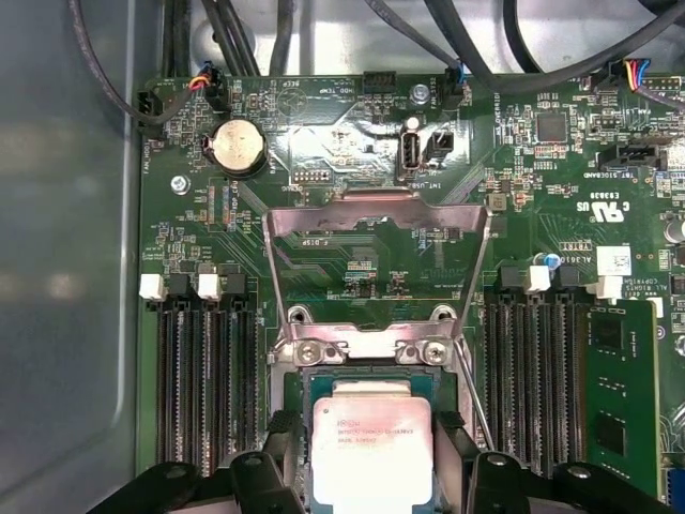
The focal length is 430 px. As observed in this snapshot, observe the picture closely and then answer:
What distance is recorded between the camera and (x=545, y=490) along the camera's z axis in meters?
0.102

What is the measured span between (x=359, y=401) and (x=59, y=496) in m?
0.096

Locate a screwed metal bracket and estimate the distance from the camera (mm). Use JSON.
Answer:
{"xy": [365, 348], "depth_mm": 156}

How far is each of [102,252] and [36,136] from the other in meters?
0.044

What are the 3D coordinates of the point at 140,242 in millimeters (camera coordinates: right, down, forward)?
(-78, -8, 166)

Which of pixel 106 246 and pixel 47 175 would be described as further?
pixel 106 246

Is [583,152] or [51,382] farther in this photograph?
[583,152]

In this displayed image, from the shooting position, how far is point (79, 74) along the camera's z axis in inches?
5.24

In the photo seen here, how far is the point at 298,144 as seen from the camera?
0.548 ft

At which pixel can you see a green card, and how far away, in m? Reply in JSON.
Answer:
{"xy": [621, 396], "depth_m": 0.137}

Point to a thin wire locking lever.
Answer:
[475,401]

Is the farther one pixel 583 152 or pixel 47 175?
pixel 583 152

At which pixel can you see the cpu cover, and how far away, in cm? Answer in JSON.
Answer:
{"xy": [321, 217], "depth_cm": 16.3}

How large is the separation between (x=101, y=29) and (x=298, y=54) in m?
0.076

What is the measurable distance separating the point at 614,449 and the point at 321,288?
113 mm

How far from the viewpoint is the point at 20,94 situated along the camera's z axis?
0.357 ft

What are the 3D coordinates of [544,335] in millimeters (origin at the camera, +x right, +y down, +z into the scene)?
(76, 28, 158)

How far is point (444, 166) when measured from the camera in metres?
0.166

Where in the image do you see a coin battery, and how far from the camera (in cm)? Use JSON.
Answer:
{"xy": [239, 147], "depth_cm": 16.1}

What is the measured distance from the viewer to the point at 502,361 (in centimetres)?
15.9

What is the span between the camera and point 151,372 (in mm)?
161

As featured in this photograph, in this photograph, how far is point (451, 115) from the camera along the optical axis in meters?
0.167
